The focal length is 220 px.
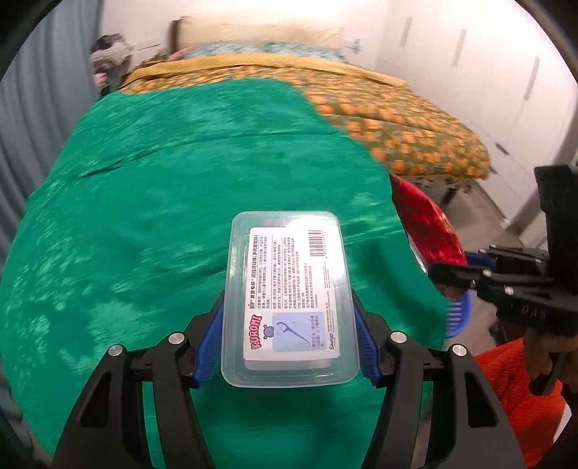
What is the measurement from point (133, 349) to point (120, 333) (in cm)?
1.9

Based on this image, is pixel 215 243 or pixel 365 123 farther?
pixel 365 123

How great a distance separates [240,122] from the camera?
0.379 meters

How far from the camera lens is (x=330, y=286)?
9.9 centimetres

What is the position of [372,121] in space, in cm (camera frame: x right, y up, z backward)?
(24.6, 35.4, -55.4)

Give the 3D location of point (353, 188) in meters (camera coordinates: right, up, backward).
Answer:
(0.085, 0.070, -0.280)

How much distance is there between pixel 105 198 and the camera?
0.713 feet

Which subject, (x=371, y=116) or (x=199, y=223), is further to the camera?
(x=371, y=116)

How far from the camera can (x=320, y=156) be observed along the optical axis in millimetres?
324

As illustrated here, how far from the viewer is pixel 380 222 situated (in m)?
0.245

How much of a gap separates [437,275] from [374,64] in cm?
308.3

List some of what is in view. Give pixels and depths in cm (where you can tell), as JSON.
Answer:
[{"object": "clear plastic box", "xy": [285, 260]}, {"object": "orange-patterned quilt", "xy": [397, 119], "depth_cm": 59.3}, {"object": "packet", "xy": [426, 224], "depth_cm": 15.3}, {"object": "green cloth", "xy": [162, 216], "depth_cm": 21.2}]

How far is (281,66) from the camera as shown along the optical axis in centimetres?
88.4

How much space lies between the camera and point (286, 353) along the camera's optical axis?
8.2 centimetres

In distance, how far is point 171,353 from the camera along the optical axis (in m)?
0.064

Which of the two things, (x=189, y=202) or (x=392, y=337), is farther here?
(x=189, y=202)

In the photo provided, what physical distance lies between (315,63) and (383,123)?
82.8 centimetres

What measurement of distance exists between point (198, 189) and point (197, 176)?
0.027m
